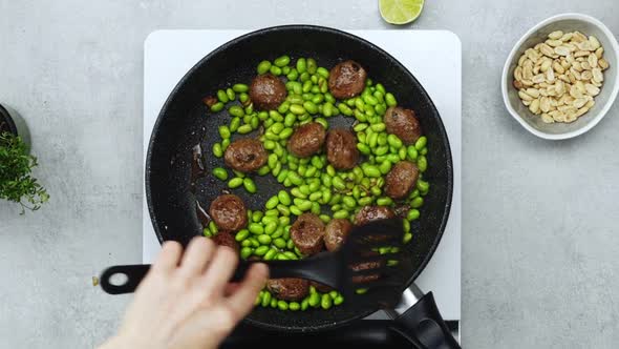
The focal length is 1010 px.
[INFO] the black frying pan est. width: 29.5 cm
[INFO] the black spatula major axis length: 25.0 cm
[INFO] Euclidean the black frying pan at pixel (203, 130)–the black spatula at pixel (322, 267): 24.9 cm
